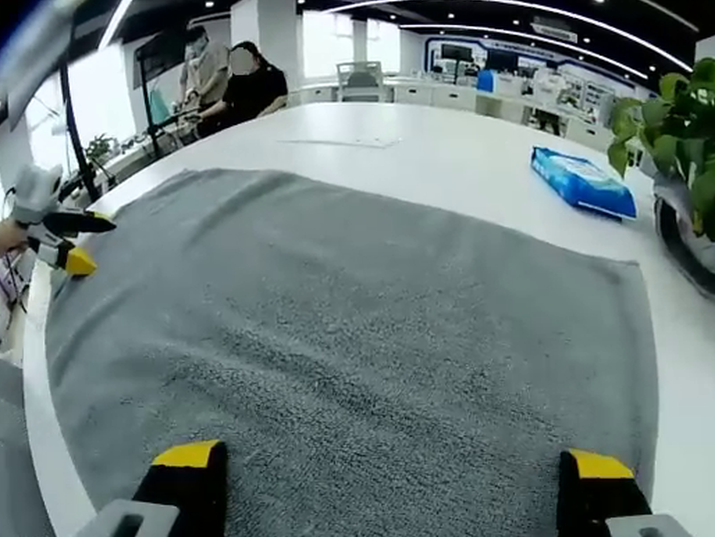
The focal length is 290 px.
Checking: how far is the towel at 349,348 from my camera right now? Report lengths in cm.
11.0 cm
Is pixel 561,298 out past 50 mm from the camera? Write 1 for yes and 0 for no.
1
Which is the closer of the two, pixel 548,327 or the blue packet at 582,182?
Pixel 548,327
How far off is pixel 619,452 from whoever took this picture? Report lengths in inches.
2.3 in
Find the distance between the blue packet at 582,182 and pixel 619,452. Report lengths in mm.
313 mm
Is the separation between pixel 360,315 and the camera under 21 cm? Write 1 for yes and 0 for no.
1
